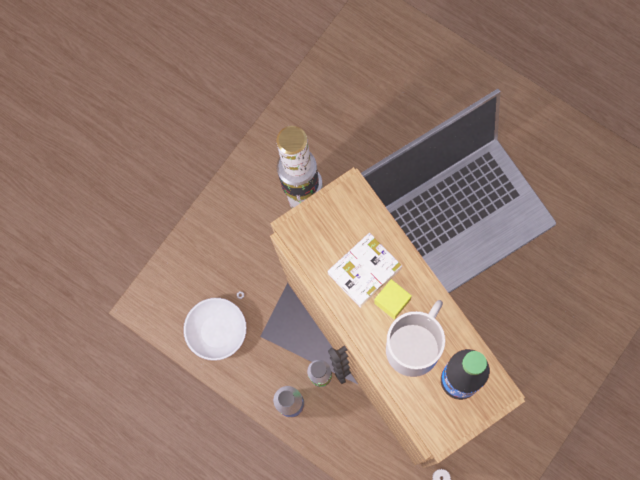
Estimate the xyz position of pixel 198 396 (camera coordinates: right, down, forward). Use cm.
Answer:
(-32.7, 42.1, 273.8)

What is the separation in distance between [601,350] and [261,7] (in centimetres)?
153.2

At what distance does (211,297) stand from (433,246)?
459 millimetres

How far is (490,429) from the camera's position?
1968mm

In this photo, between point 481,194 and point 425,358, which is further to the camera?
point 481,194

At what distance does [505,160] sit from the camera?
2.081 meters

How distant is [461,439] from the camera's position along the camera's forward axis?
5.070 feet

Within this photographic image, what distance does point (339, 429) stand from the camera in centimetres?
198.1

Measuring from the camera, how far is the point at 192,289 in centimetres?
206.0

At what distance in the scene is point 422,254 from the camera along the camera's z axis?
6.700 ft

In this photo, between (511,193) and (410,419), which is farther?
(511,193)

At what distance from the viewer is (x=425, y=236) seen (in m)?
2.052

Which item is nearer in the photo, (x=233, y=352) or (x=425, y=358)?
(x=425, y=358)

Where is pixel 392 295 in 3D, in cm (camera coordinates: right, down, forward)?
(11.1, 8.5, 156.2)

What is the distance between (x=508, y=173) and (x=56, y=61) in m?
1.525

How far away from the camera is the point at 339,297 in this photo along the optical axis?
5.269 feet

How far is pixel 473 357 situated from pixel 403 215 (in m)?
0.749

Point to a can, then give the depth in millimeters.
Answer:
[294, 150], 1747 millimeters
